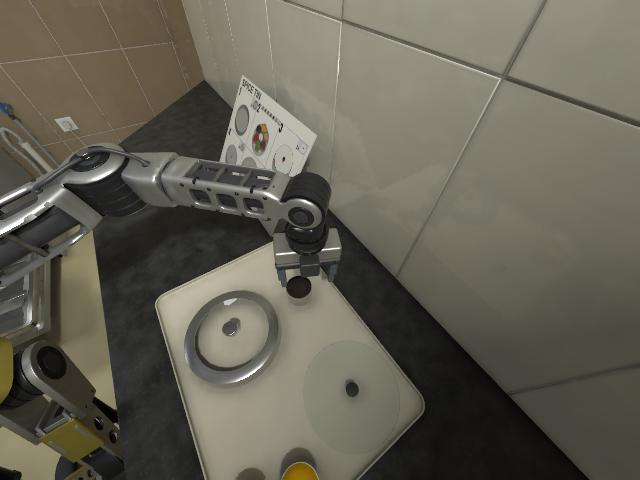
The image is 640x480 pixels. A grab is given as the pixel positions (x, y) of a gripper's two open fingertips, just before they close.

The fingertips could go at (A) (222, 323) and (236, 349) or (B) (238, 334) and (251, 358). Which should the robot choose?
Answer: A

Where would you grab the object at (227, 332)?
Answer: [[223, 341], [243, 324]]

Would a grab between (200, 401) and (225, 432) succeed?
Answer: No

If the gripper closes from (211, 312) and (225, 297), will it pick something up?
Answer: No

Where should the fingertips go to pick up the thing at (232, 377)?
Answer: [[187, 376], [208, 358]]

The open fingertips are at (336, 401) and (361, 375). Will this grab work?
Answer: Yes

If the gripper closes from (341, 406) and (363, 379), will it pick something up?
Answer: Yes

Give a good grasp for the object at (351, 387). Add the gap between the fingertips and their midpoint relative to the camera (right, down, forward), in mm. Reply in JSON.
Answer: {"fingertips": [[343, 381], [359, 400]], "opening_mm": 43, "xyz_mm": [60, 287, 470]}

